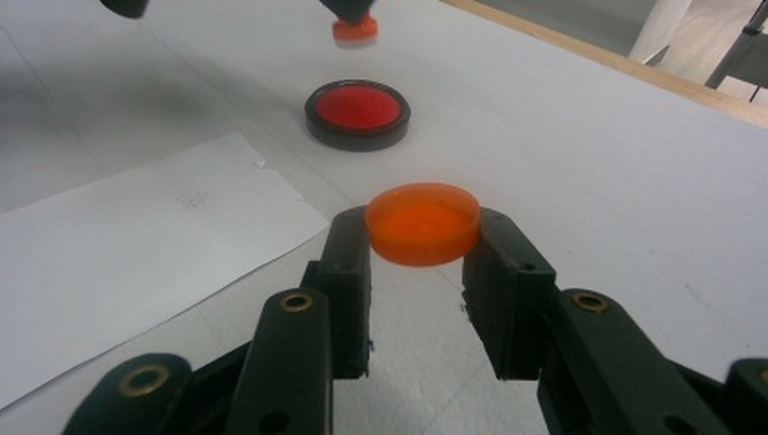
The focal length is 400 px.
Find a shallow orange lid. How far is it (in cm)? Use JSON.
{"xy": [422, 223], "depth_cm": 10.2}
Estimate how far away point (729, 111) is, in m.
0.360
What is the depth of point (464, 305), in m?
0.172
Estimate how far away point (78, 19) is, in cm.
34.4
